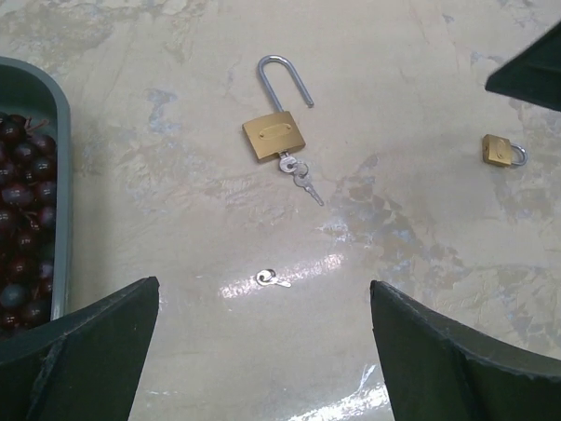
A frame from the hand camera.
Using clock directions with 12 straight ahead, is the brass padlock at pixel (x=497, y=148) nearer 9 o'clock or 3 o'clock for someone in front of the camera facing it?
9 o'clock
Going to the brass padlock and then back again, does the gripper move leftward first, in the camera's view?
no
